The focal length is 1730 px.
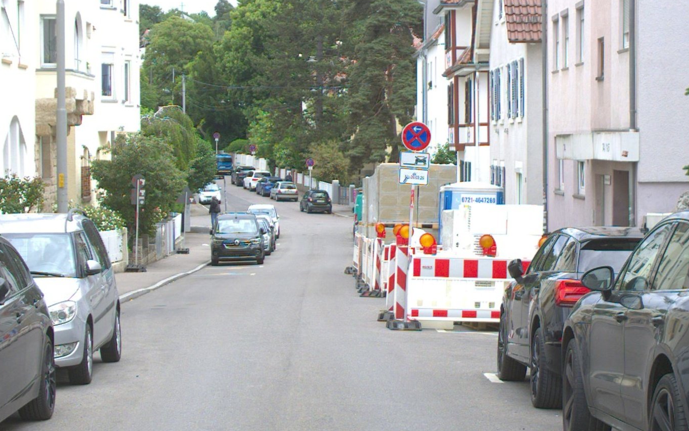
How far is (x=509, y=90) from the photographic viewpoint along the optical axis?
182ft

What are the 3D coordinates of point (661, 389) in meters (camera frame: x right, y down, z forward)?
(1.74, 0.95, 9.52)

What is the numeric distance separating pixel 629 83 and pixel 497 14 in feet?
74.3

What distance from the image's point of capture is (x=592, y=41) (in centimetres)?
3765

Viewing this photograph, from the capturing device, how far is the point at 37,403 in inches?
474

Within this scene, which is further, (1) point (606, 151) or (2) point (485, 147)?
(2) point (485, 147)

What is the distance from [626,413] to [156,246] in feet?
150

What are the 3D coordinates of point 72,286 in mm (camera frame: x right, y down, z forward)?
(-2513, 653, 15973)

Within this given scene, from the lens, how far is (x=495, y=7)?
55.2 m

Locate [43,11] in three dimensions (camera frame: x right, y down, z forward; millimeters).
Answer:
(-8079, -5422, 46483)

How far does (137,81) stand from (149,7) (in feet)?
20.0

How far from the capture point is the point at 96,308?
15744mm

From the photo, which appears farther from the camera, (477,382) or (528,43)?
(528,43)

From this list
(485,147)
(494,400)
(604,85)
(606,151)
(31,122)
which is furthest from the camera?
(485,147)

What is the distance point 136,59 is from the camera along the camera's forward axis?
61586 millimetres

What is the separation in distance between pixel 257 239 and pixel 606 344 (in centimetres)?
4867

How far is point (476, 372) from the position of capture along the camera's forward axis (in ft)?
58.5

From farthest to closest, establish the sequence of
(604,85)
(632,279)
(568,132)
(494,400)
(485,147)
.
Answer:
(485,147), (568,132), (604,85), (494,400), (632,279)

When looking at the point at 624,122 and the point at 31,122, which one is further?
the point at 31,122

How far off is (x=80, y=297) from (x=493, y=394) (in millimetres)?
3829

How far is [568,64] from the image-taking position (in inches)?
1636

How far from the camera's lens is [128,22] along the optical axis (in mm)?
61265

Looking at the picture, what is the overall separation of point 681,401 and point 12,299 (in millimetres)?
4677
